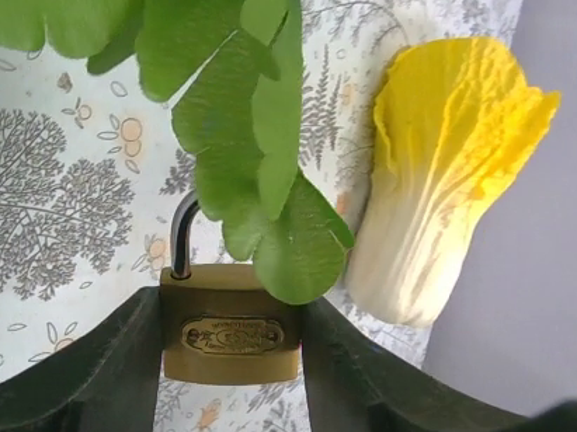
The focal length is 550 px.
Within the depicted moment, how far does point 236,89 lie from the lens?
0.372 feet

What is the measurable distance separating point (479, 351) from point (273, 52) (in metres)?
0.698

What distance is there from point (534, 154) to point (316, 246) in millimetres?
631

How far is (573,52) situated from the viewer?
653mm

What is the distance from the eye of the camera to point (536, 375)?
0.699 meters

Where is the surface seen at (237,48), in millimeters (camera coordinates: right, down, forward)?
(-11, -34, 114)

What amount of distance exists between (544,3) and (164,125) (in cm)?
58.3

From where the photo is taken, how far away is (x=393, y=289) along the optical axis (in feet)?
1.294

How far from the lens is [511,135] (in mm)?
375

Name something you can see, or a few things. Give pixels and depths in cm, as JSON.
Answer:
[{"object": "small brass padlock", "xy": [230, 340], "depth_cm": 13.7}]

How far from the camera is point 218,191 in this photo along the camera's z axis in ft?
0.396

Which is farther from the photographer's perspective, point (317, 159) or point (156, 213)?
point (317, 159)

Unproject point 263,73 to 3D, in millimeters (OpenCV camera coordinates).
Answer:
(-5, -29, 113)

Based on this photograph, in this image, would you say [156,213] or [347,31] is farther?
[347,31]

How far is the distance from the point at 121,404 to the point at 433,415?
0.048m

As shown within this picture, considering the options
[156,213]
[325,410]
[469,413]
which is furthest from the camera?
[156,213]

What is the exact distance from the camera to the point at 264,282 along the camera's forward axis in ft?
0.411

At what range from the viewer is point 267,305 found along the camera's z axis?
0.451 feet
